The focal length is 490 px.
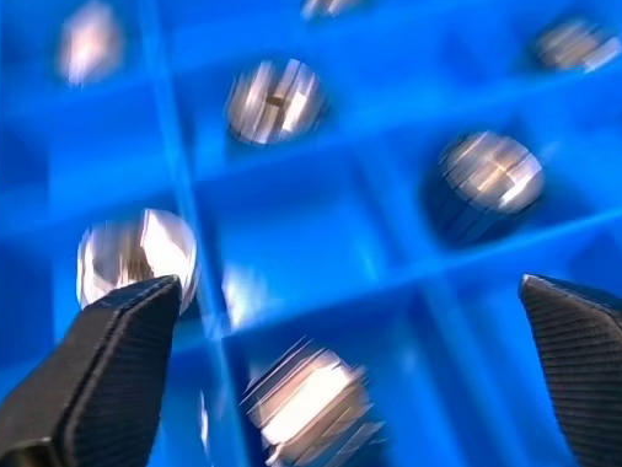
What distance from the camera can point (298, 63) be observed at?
156 millimetres

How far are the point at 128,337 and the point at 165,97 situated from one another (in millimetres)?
96

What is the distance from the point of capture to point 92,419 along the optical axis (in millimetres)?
60

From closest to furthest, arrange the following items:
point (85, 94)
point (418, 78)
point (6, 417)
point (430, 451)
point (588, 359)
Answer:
point (6, 417) → point (588, 359) → point (430, 451) → point (85, 94) → point (418, 78)

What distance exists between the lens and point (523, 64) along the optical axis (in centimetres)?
16.7

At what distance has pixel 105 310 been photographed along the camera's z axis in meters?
0.08

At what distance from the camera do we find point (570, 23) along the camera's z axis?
17.0 centimetres

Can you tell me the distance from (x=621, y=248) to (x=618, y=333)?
6.3 centimetres

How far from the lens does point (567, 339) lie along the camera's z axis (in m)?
0.09

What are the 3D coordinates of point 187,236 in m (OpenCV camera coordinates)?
(-0.032, 0.001, 0.124)

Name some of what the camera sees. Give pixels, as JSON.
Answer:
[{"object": "roller", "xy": [304, 402]}]

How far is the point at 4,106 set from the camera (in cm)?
15.1

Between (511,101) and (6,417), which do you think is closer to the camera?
(6,417)

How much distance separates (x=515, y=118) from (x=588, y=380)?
9.3 centimetres

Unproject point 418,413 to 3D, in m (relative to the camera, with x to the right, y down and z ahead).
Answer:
(0.027, 0.046, 0.122)

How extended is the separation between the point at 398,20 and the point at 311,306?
0.10 m

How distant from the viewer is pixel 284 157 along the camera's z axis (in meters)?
0.14
